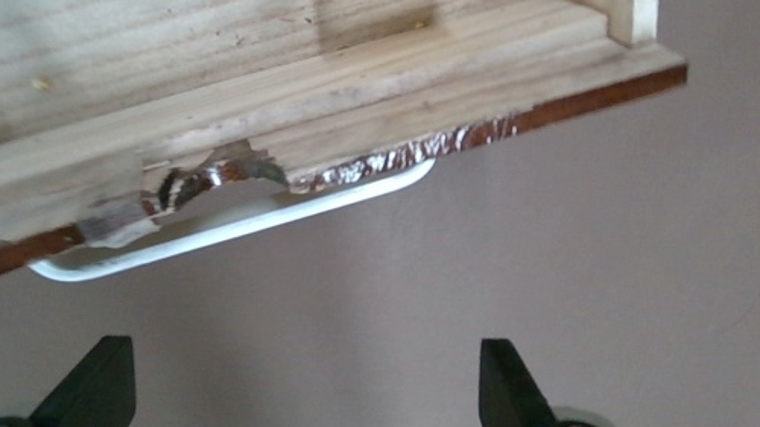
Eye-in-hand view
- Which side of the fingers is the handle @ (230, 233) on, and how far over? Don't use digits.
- Left by three centimetres.
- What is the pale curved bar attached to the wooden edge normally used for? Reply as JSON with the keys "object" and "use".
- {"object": "handle", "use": "gripping to pull or push the furniture part it is fixed to"}
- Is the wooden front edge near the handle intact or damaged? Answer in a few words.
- Damaged, with a chunk missing
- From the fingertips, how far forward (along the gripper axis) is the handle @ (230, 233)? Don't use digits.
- Eight centimetres.
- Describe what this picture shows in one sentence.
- Two dark gripper fingers point toward a plain greyish surface, and above them is a pale wooden piece of furniture, apparently a drawer, with a damaged, taped front edge and a whitish bar handle.
